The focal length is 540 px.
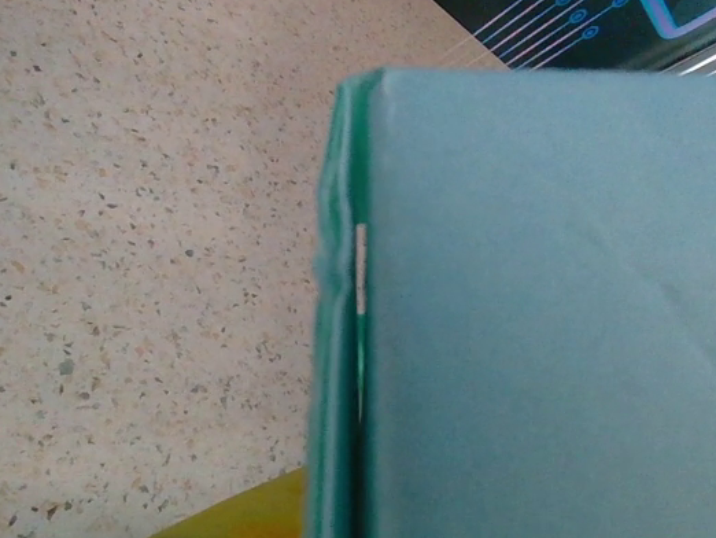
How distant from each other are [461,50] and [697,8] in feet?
0.95

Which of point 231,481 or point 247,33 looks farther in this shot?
point 247,33

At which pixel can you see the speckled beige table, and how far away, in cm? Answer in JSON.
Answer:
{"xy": [98, 239], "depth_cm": 17.7}

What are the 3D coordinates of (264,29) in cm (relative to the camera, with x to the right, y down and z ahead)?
(-5.1, -12.8, 29.1)

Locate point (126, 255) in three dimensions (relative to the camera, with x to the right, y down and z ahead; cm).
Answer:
(-7.9, -0.4, 18.3)

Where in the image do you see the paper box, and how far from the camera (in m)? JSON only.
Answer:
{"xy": [576, 347], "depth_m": 0.040}

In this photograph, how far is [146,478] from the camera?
0.16 metres

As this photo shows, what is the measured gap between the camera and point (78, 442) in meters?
0.15

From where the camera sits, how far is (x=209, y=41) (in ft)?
0.83

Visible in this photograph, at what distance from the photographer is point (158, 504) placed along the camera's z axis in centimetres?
16.0

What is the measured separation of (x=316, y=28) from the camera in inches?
13.08

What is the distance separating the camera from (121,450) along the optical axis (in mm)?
158

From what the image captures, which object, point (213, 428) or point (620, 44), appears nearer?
point (213, 428)

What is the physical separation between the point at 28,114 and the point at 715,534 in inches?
8.05

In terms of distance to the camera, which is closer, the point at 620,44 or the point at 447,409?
the point at 447,409

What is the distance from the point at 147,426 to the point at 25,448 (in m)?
0.04

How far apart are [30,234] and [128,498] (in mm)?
85

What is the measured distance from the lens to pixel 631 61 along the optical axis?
657 mm

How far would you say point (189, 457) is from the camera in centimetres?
17.3
